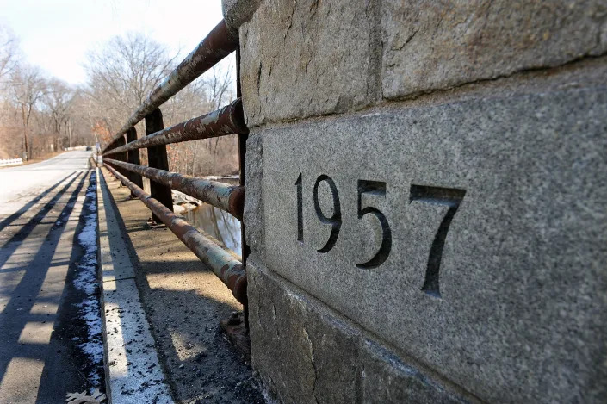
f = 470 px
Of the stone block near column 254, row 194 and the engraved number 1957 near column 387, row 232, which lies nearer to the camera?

The engraved number 1957

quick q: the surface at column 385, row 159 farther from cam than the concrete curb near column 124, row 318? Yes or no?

No

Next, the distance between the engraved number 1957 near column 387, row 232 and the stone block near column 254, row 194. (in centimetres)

About 56.4 centimetres

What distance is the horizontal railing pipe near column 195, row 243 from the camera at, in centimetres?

About 182.1 centimetres

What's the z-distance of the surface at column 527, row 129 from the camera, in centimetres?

About 69.4 centimetres

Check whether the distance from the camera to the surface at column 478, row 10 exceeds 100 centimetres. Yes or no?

No

